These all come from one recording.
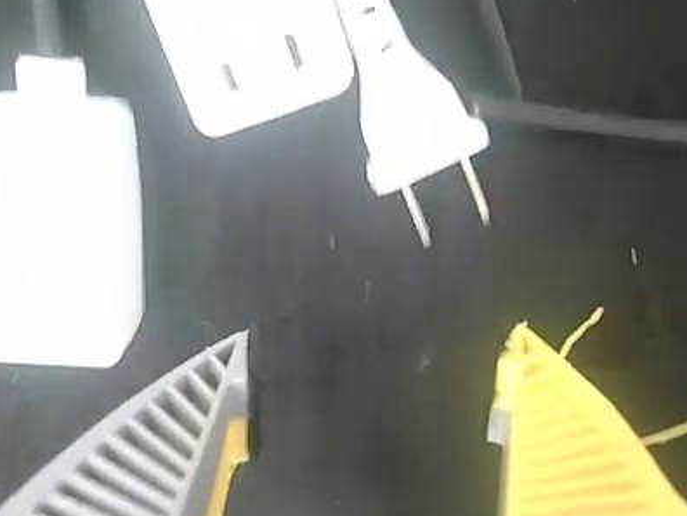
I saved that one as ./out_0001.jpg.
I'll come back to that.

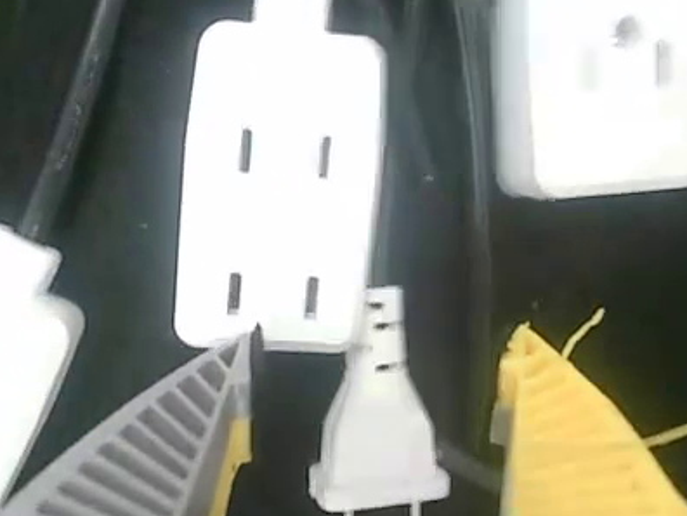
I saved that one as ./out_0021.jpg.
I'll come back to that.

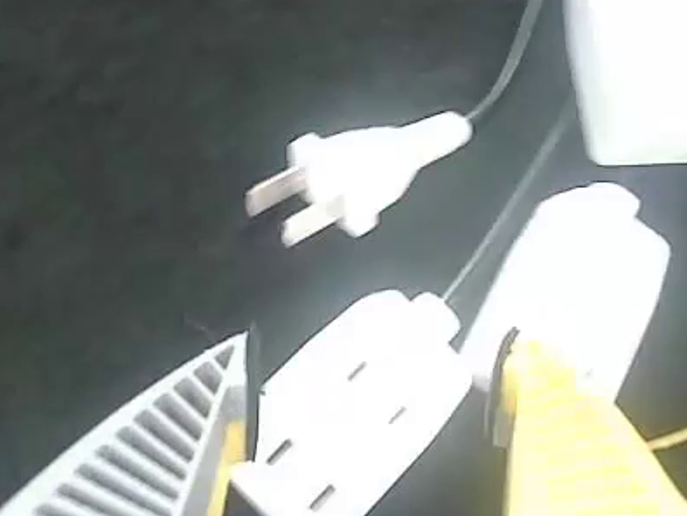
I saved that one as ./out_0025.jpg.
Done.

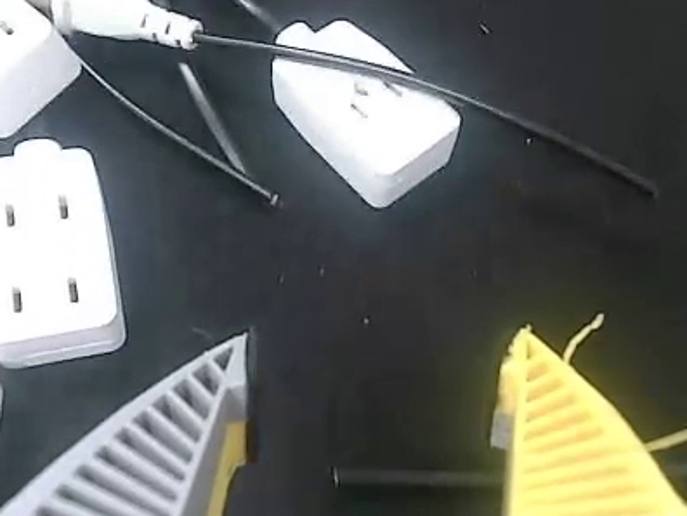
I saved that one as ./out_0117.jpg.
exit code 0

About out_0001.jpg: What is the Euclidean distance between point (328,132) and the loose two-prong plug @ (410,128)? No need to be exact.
2 cm.

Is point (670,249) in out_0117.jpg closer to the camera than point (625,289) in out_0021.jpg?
No.

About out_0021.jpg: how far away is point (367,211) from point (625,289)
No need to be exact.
6 cm.

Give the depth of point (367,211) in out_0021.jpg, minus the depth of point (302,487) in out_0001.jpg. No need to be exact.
-7 cm.

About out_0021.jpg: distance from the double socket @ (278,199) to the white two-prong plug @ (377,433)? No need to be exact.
5 cm.

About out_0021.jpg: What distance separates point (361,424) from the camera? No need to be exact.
13 cm.

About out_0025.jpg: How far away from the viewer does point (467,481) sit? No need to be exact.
17 cm.

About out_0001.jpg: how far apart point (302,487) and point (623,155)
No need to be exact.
10 cm.

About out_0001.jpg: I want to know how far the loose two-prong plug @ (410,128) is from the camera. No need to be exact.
15 cm.

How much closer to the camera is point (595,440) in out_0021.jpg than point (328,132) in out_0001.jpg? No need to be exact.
5 cm.

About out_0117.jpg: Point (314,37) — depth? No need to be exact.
21 cm.

